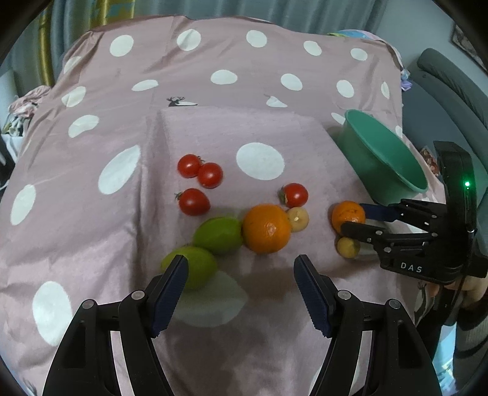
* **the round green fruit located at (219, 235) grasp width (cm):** 4.2
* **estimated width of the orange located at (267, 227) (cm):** 4.3
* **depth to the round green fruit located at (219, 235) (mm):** 153
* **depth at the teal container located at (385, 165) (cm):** 19.2
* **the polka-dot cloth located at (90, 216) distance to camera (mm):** 154
